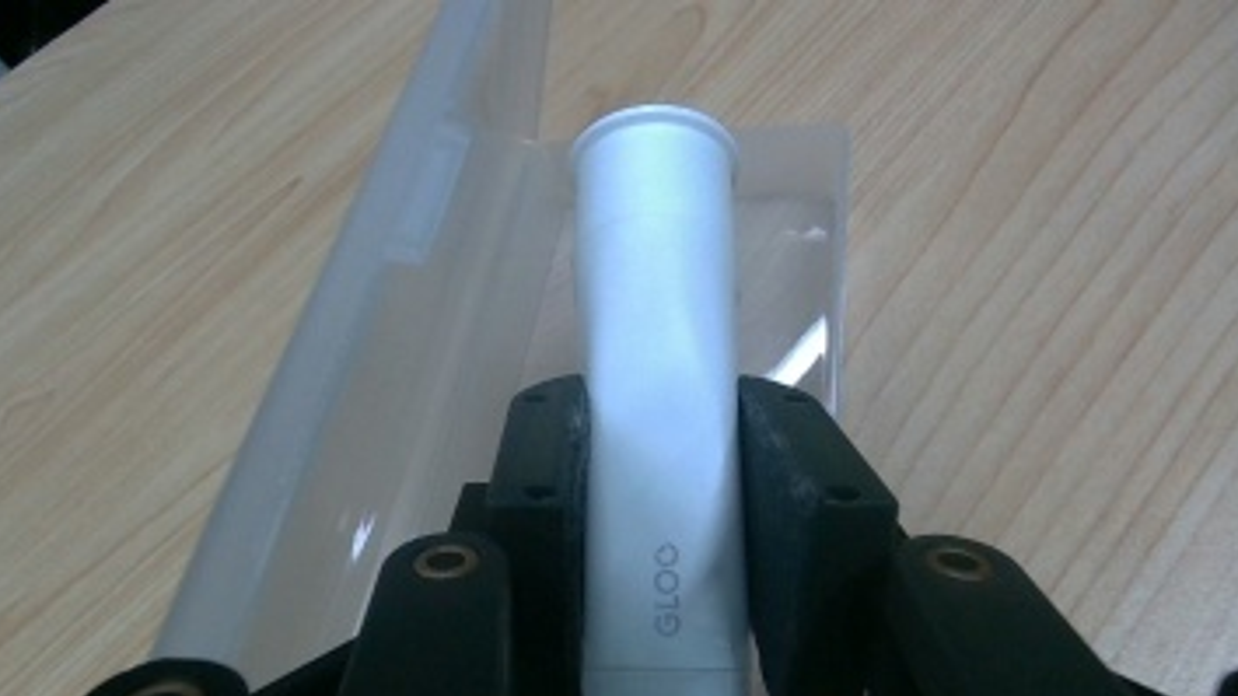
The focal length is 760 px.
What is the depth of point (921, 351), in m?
0.150
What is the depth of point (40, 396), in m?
0.207
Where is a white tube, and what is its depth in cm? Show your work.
Location: (659, 435)
Edge pixels: (593, 446), (737, 445)
Size in pixels = sqrt((737 - 593)**2 + (446 - 445)**2) = 144 px
True size ~ 1.7 cm
Distance from the camera = focal length * true size / size in pixels = 760 * 1.7 / 144 = 9.0 cm
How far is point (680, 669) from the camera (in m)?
0.081
